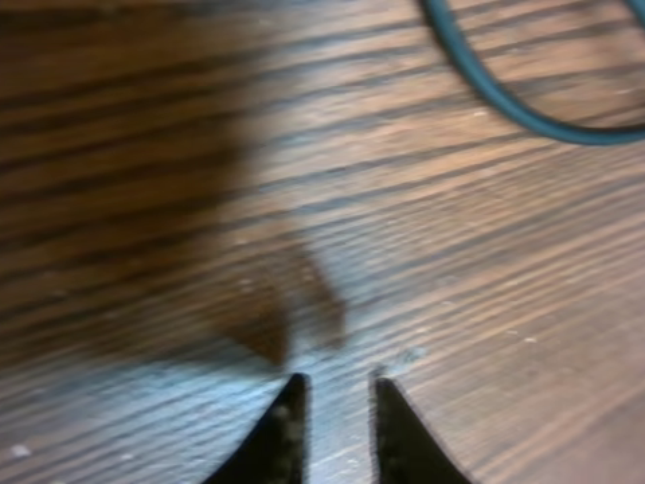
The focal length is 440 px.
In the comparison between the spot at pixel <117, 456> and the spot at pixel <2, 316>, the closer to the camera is the spot at pixel <2, 316>.
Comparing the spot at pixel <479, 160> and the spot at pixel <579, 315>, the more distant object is the spot at pixel <579, 315>.
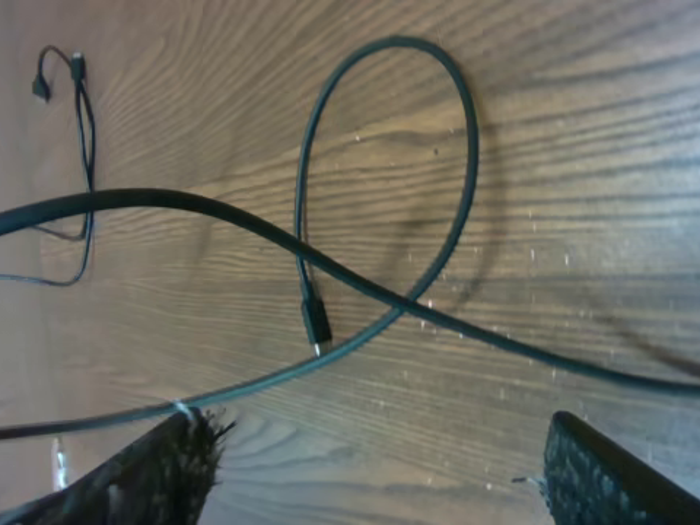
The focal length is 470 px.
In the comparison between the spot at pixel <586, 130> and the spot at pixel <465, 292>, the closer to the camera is the spot at pixel <586, 130>.
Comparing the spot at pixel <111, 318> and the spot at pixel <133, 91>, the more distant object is the spot at pixel <111, 318>.
